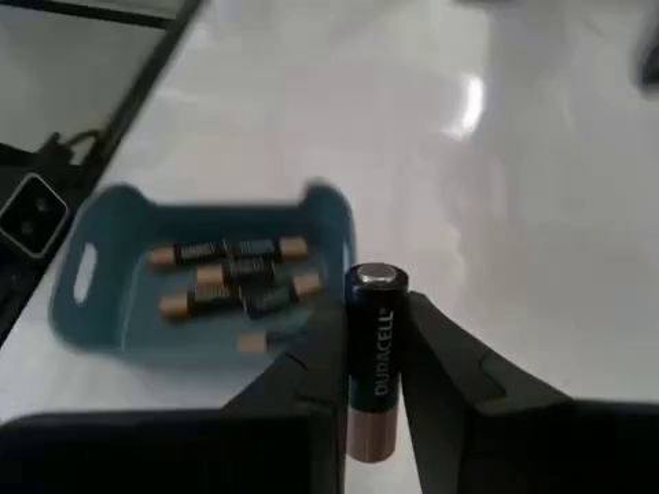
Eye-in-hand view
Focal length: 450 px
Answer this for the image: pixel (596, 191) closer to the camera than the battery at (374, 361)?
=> no
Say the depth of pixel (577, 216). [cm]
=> 32.1 cm
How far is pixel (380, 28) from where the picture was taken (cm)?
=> 42.8 cm
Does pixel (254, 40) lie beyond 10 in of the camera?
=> yes
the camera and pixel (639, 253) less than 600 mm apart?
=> yes
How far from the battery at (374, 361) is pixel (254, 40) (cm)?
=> 39.8 cm
